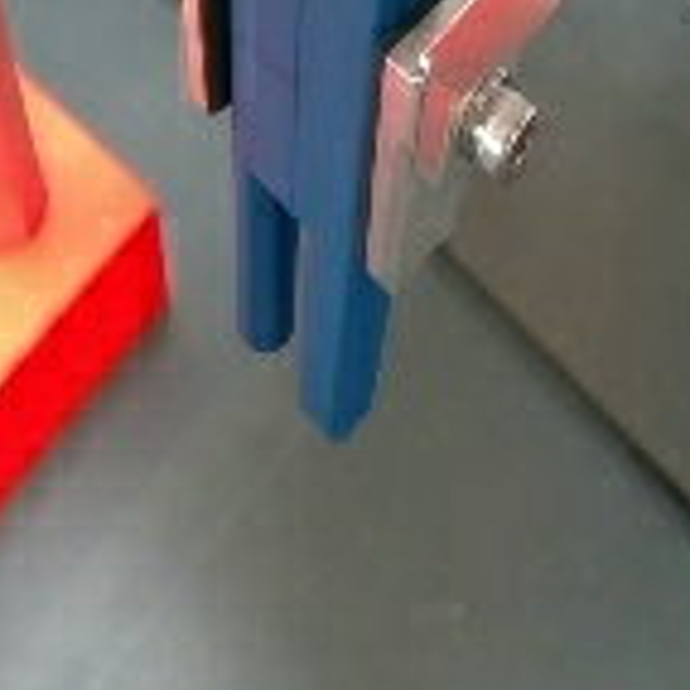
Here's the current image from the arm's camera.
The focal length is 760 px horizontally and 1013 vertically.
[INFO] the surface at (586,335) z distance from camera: 0.31 metres
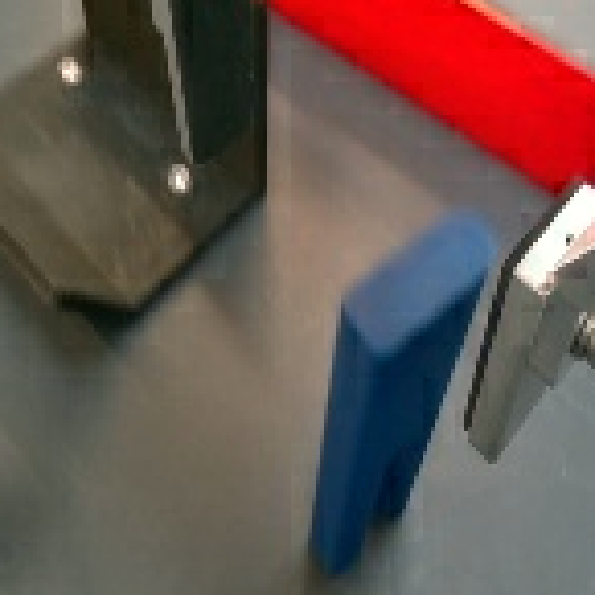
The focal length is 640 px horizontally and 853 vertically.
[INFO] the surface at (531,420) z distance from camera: 0.24 metres
